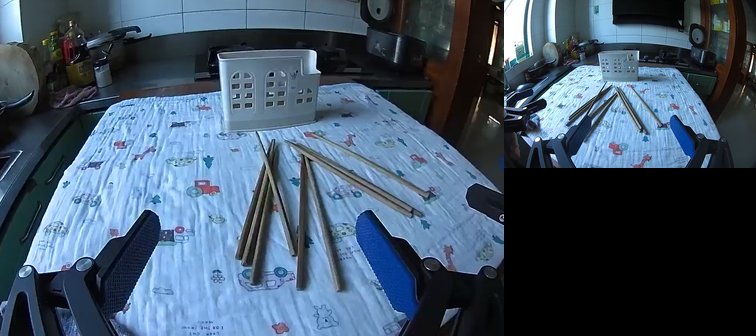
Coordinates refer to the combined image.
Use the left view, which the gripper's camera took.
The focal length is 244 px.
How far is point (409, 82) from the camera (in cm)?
94.5
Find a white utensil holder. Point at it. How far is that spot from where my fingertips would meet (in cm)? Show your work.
Where the fingertips would meet: at (258, 207), depth ≈ 13.1 cm
White utensil holder: at (269, 94), depth ≈ 44.3 cm
Forward = object depth − fingertip depth = 44.3 − 13.1 = 31.2 cm
Right of the fingertips ≈ 2.0 cm
Down from the fingertips ≈ -12.6 cm
Straight-line distance = √(forward² + right² + down²) = √(31.2² + 2.0² + (-12.6)²) = 33.7 cm
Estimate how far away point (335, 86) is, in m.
0.71
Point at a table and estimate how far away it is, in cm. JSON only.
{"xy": [177, 323], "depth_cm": 16.9}
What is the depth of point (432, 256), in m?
0.22
